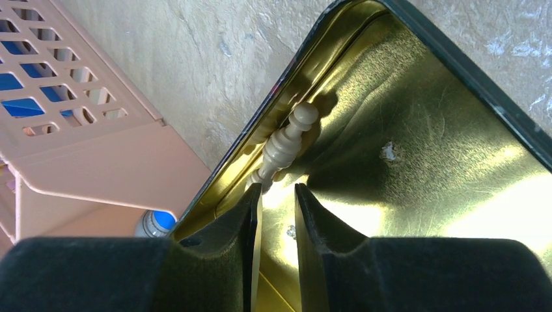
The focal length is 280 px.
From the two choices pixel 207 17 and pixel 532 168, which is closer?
pixel 532 168

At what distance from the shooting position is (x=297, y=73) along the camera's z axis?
0.096m

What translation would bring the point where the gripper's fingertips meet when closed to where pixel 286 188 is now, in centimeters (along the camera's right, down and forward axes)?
(0.4, 0.1, 1.4)

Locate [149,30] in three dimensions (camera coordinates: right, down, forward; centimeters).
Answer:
(-8.5, -8.4, 18.0)

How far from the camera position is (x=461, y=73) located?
0.062 meters

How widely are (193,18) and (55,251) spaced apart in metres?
0.159

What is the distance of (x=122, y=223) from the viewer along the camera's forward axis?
8.61 inches

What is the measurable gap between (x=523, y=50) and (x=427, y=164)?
0.051m

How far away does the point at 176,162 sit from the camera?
7.24 inches

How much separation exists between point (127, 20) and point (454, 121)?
0.664 feet

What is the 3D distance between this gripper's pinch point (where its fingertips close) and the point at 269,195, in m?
0.023

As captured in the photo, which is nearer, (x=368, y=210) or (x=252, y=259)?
(x=252, y=259)

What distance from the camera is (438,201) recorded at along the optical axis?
12.3cm

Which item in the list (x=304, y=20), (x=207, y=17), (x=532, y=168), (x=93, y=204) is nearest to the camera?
(x=532, y=168)

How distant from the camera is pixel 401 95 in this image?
0.382 ft

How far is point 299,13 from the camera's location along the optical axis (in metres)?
0.130

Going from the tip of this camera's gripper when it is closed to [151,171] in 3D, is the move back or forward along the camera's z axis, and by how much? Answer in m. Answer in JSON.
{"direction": "forward", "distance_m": 0.020}

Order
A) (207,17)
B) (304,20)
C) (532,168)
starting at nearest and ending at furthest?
(532,168)
(304,20)
(207,17)

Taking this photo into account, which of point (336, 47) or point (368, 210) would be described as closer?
point (336, 47)

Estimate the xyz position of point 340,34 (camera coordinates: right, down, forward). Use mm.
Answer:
(21, -45, 100)

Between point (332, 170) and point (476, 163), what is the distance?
0.061 m

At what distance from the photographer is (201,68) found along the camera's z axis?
0.169 meters

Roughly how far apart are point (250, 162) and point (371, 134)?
0.070 metres

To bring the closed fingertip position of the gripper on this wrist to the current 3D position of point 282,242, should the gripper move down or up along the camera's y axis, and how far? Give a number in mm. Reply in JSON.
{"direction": "down", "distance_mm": 37}

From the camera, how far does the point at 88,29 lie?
8.22 inches

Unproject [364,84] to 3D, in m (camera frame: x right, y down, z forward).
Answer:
(0.036, -0.033, 0.123)

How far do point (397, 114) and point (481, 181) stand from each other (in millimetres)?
42
